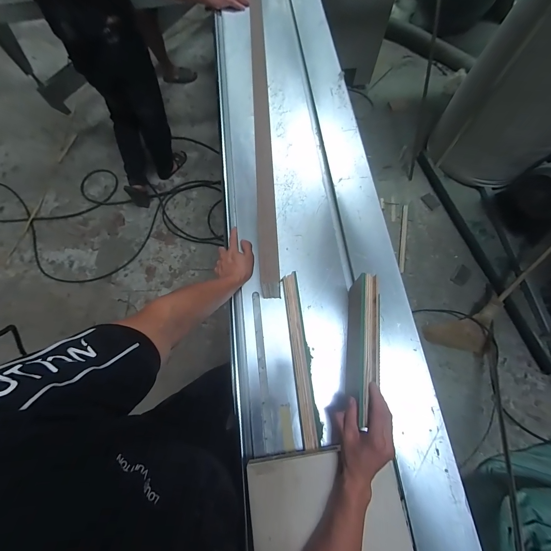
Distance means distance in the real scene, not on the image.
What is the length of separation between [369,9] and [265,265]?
190.6 centimetres

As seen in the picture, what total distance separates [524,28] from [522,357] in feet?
4.84

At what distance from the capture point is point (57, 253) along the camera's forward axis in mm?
1684

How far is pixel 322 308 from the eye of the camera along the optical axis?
61.7cm

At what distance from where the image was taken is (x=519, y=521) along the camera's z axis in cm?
96.2

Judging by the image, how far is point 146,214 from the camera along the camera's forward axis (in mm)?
1752

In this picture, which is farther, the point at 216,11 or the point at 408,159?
the point at 408,159

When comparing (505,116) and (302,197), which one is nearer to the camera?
(302,197)

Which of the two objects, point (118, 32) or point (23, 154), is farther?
point (23, 154)

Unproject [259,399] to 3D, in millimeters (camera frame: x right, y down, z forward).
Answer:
(-34, 258, 552)

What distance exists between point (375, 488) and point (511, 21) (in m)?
1.76

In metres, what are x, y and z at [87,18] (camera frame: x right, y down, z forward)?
(-0.685, -0.938, 0.973)

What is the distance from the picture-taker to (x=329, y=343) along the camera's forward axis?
1.939 feet

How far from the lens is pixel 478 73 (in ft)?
4.24

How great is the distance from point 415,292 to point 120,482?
60.65 inches

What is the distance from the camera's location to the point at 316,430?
0.52m

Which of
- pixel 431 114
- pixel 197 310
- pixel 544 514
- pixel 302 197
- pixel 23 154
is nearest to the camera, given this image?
pixel 197 310

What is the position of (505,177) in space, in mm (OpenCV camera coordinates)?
(1269, -544, 1473)

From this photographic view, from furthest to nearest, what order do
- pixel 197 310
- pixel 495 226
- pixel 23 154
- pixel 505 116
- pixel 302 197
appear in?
pixel 23 154 > pixel 495 226 > pixel 505 116 > pixel 302 197 > pixel 197 310

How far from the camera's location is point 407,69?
2140mm

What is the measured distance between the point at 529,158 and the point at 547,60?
0.46 metres

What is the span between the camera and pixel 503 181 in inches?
58.78

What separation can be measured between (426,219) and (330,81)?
1.19 metres
